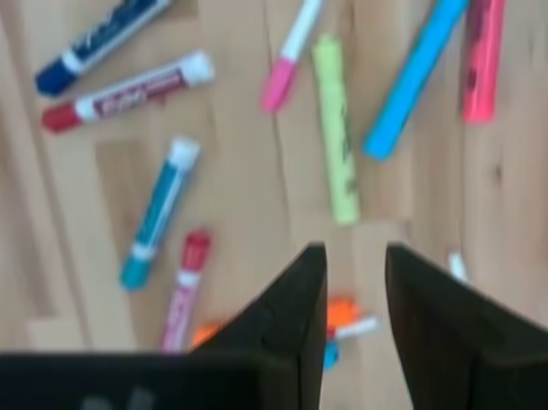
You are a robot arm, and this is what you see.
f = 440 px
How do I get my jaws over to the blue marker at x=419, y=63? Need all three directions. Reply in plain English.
Getting the fingertips onto the blue marker at x=419, y=63 requires moving 5 centimetres to the right, 3 centimetres up and 18 centimetres forward.
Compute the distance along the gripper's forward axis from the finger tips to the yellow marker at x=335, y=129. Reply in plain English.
Ignoring sideways offset, the yellow marker at x=335, y=129 is ahead of the fingertips along the gripper's axis by 18 centimetres.
